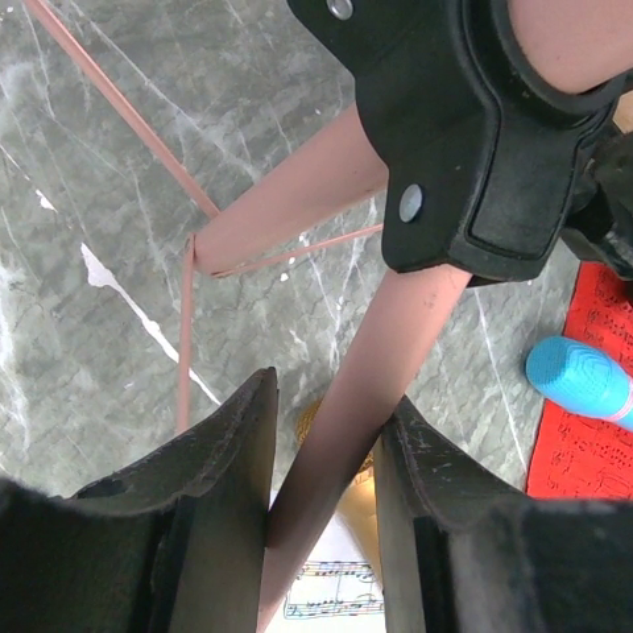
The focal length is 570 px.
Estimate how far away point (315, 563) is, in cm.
29.6
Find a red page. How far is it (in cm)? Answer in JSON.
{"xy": [596, 462], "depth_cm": 40.8}
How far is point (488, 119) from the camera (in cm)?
7.2
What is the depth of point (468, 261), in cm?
7.8
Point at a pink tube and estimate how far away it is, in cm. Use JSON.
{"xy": [417, 296], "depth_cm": 9.0}
